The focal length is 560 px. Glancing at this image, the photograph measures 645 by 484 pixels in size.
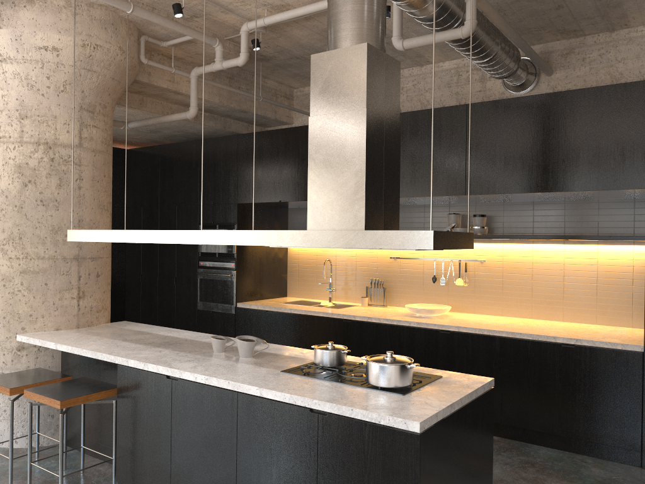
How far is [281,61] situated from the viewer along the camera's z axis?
6.46 m

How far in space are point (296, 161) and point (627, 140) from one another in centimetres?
330

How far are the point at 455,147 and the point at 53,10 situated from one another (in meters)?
3.60

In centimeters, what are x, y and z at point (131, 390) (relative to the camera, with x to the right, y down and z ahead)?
(-123, 95, 359)

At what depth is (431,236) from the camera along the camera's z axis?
2639 millimetres

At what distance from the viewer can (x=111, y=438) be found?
14.0 ft

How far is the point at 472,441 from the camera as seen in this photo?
2.96 m

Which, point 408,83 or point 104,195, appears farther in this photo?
point 408,83

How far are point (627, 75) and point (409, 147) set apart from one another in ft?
7.10

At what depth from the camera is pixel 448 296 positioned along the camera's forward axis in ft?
20.8

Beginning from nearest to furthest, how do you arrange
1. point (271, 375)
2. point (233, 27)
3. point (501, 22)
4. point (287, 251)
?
point (271, 375)
point (501, 22)
point (233, 27)
point (287, 251)

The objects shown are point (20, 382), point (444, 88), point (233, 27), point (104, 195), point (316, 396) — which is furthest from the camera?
point (444, 88)

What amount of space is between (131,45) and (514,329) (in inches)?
169

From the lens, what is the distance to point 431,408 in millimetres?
2639

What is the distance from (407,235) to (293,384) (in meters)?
1.04

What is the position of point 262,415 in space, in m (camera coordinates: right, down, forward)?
(-0.31, 0.92, 2.95)

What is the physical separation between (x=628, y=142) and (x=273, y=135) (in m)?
3.68

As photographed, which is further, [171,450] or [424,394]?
[171,450]

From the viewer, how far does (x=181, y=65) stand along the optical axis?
6.04 metres

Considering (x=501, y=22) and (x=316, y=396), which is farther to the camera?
(x=501, y=22)

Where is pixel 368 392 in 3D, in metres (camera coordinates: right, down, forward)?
(0.24, 0.78, 2.89)

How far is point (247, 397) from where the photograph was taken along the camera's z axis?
3.01m

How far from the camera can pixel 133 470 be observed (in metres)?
3.58
